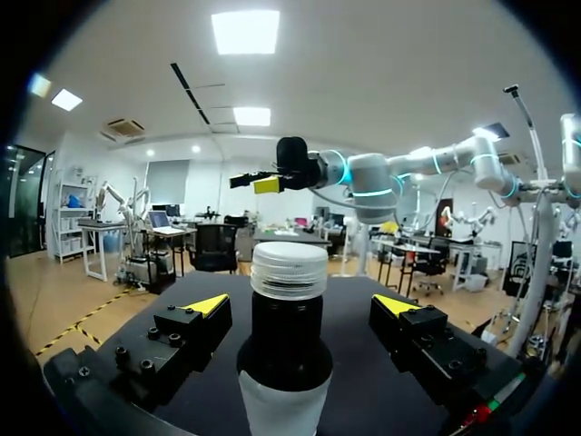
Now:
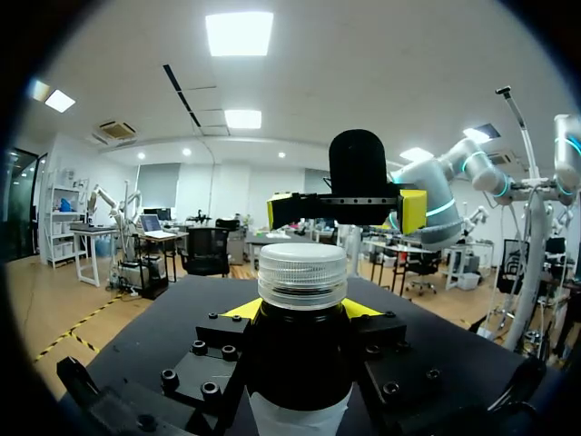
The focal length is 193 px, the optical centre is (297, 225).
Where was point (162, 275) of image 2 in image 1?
[169, 271]
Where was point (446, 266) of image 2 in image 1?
[453, 267]
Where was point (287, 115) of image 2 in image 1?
[296, 113]
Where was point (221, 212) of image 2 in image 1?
[230, 208]
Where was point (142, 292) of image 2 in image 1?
[149, 287]
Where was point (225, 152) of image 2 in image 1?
[234, 149]
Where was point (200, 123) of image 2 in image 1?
[209, 121]
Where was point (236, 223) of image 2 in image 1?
[245, 220]
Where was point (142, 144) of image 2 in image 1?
[151, 142]
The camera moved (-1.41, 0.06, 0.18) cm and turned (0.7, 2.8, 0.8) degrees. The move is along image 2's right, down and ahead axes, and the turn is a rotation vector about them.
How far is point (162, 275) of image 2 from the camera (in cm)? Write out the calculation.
In image 1: (169, 271)
Lens distortion: too large to triangulate
Estimated depth ≈ 205.9 cm
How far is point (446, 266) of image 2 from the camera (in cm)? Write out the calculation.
In image 1: (453, 267)
Lens distortion: too large to triangulate
Estimated depth ≈ 380.1 cm
